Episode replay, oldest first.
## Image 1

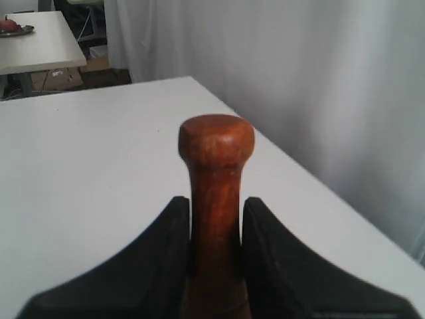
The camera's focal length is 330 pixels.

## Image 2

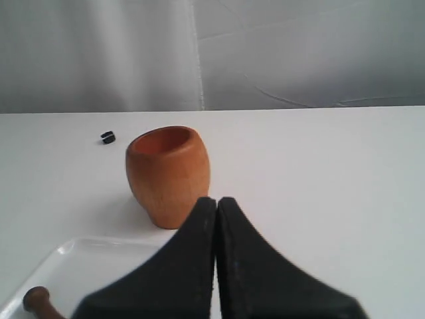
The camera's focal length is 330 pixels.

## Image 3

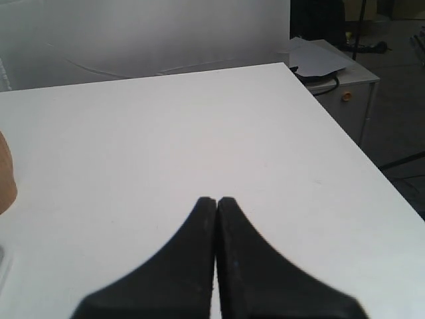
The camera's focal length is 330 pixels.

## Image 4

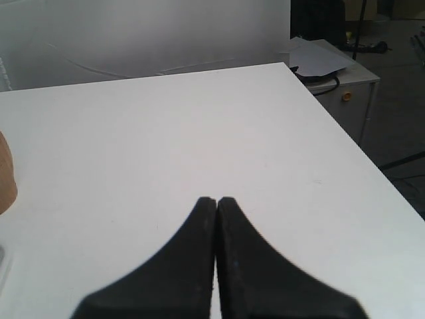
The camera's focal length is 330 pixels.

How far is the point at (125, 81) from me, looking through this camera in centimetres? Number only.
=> 68.6
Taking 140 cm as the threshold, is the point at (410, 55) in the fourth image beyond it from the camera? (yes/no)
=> yes
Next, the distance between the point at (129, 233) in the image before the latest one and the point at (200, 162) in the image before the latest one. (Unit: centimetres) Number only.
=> 13.7
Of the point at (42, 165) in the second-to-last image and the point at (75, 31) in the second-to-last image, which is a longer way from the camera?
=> point at (75, 31) in the second-to-last image
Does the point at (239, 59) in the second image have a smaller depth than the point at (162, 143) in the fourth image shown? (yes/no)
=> no
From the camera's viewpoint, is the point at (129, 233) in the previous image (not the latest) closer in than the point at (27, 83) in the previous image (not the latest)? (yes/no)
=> yes
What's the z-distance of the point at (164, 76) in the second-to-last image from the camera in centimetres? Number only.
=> 69.5
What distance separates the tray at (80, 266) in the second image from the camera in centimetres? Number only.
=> 39.3
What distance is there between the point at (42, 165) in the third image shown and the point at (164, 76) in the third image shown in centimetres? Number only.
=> 32.5
